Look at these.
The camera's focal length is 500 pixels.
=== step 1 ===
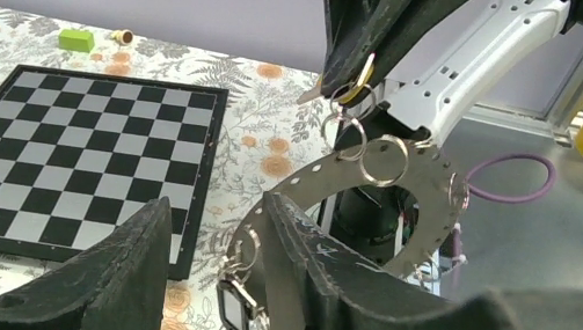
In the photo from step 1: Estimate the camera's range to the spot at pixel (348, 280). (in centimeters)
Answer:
8.4 cm
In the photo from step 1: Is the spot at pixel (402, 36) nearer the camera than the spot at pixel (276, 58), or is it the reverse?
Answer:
the spot at pixel (402, 36)
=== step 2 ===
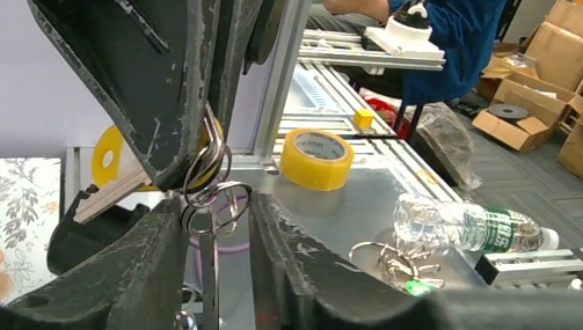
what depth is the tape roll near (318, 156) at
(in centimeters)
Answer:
77.0 cm
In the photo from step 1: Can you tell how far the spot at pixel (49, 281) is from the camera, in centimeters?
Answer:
7.7 cm
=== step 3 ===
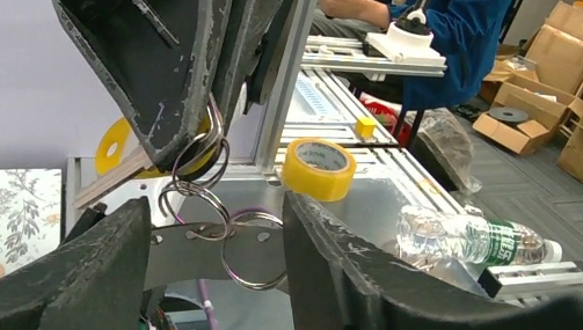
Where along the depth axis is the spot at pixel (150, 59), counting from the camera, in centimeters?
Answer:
14.7 cm
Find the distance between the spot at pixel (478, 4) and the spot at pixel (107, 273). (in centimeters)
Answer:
138.7 cm
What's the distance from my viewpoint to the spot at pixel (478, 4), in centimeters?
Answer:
131.0 cm
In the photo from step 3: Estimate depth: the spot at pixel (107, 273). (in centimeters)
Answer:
8.9 cm
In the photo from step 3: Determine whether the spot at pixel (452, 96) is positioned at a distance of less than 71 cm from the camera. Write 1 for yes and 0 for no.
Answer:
0
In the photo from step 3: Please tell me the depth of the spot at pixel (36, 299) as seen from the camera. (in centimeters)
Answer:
6.6 cm
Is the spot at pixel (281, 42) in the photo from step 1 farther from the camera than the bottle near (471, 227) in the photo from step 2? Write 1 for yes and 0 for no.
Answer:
1
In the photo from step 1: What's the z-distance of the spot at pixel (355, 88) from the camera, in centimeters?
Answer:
21.2 cm
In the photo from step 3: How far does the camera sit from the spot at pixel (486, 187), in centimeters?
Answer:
266.3 cm
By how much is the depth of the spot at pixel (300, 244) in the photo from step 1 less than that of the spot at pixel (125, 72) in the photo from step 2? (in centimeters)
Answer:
3.7 cm
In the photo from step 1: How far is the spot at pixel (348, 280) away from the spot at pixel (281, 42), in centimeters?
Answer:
75.8 cm
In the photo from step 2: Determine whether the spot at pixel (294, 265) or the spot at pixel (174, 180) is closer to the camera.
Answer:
the spot at pixel (294, 265)
